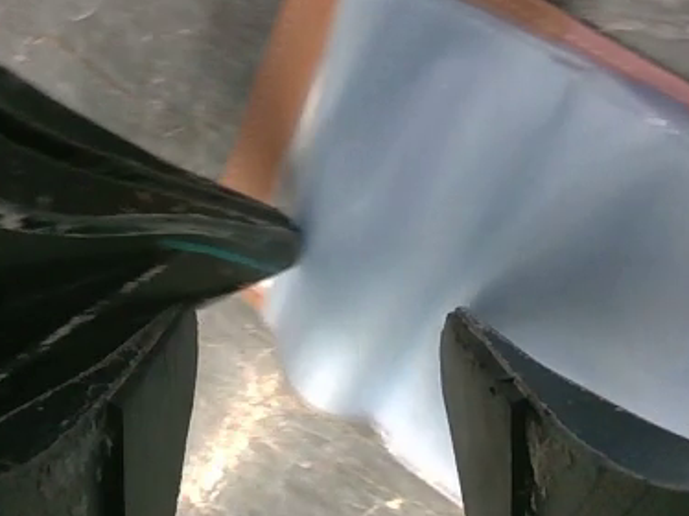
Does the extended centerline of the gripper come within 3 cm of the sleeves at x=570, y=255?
No

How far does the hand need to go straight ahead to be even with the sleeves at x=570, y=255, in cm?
About 1.3 cm.

